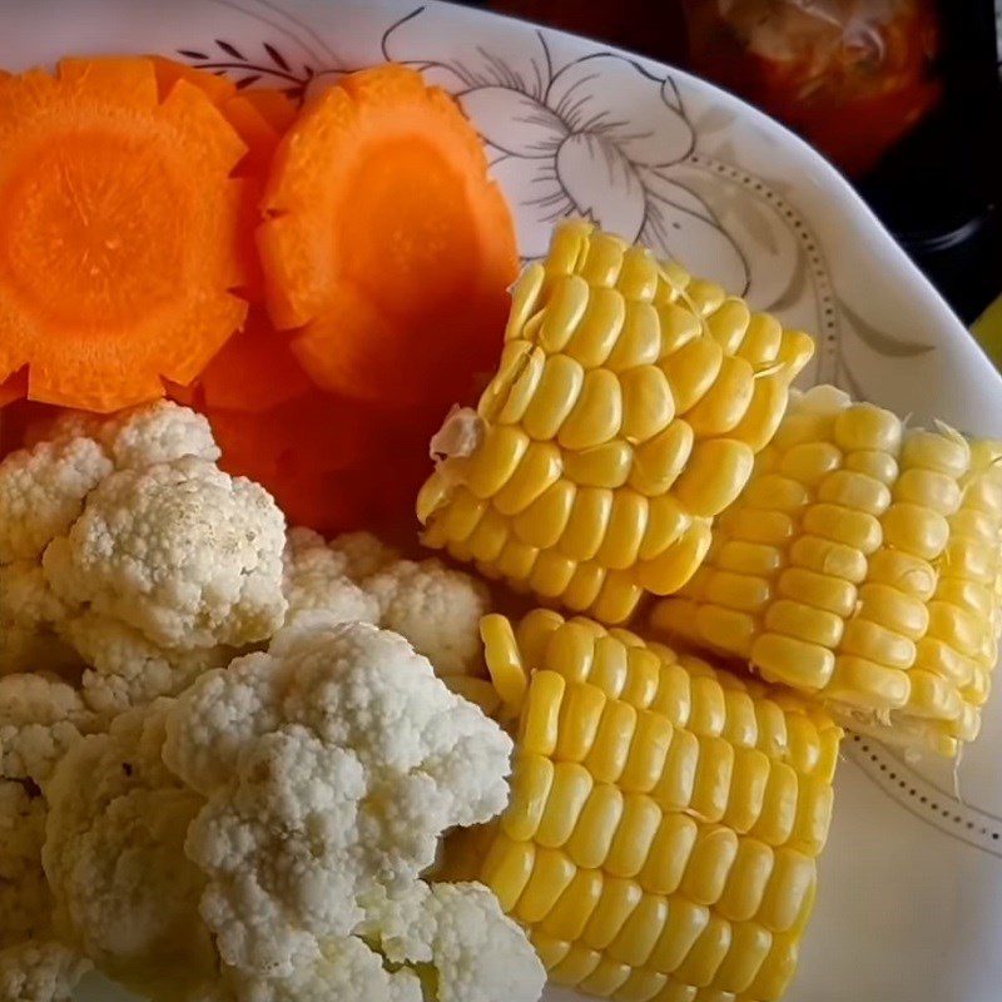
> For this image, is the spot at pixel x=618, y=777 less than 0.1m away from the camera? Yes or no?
No.
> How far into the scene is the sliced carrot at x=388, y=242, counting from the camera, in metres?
0.269m.
